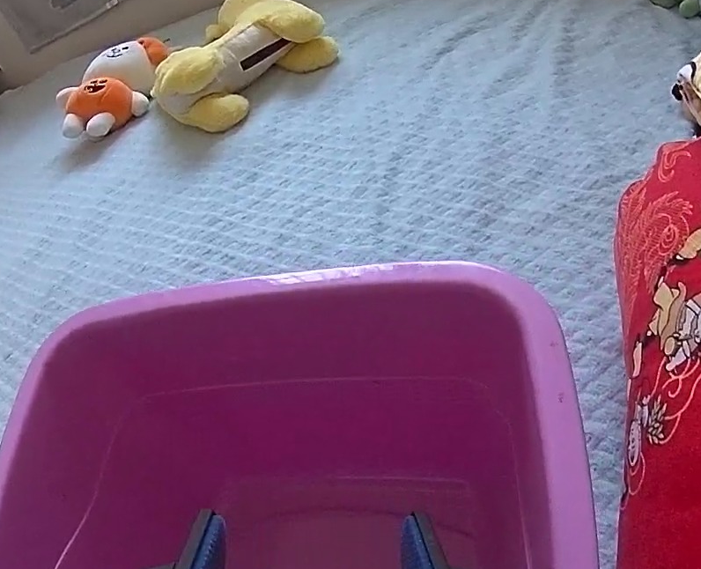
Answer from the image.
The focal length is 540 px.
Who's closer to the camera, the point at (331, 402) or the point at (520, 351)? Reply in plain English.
Looking at the point at (331, 402) and the point at (520, 351), the camera sits closer to the point at (520, 351).
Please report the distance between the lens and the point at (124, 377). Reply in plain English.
The camera is separated from the point at (124, 377) by 269 mm.
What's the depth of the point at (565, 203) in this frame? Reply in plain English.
From the lens, the point at (565, 203) is about 466 mm away.
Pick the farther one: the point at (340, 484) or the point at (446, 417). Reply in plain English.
Between the point at (446, 417) and the point at (340, 484), the one that lies farther from the camera is the point at (340, 484).
